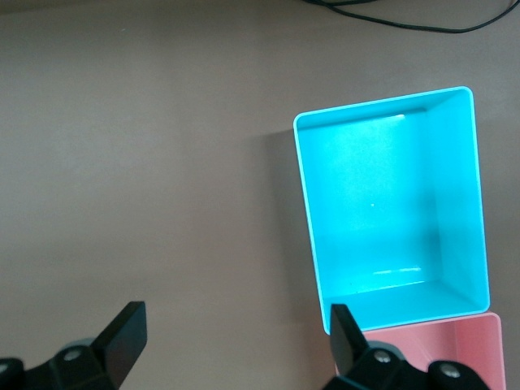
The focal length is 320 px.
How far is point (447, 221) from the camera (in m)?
0.512
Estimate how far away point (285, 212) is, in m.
0.533
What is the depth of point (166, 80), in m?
0.509
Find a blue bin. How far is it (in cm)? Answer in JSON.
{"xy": [388, 166], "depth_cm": 52.4}
